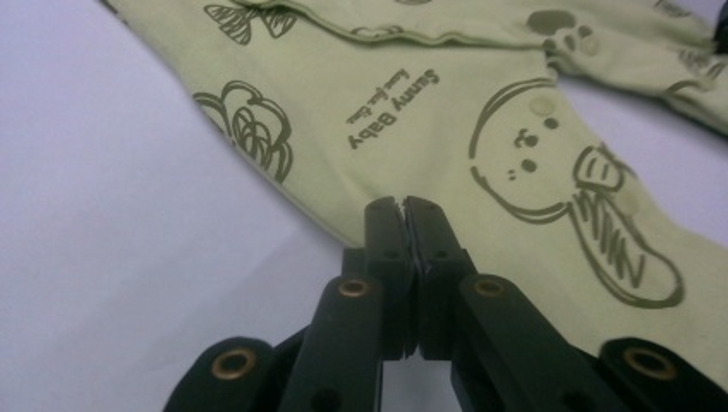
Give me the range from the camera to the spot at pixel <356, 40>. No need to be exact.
Approx. 17 cm
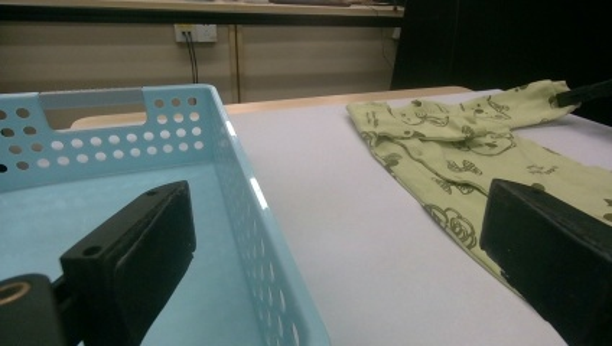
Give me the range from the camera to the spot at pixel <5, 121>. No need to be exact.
Approx. 26 cm
